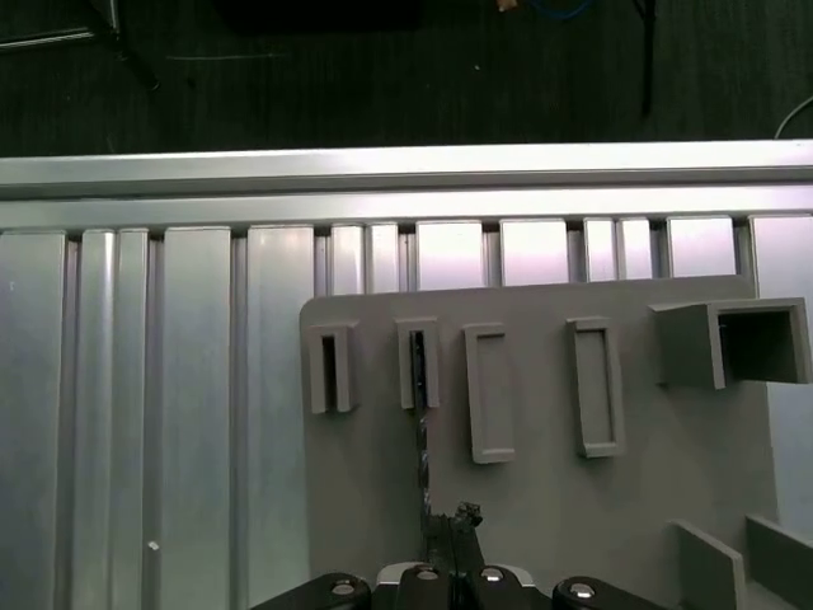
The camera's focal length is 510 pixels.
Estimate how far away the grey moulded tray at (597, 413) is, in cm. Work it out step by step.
True size ≈ 20.7 cm
Edge pixels: (306, 459), (770, 441)
Size in pixels = √((770 − 306)² + (459 − 441)²) = 464 px
Distance = focal length × true size / size in pixels = 510 × 20.7 / 464 = 22.8 cm
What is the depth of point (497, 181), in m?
0.24
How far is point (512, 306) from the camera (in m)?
0.23
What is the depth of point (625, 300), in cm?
22.6
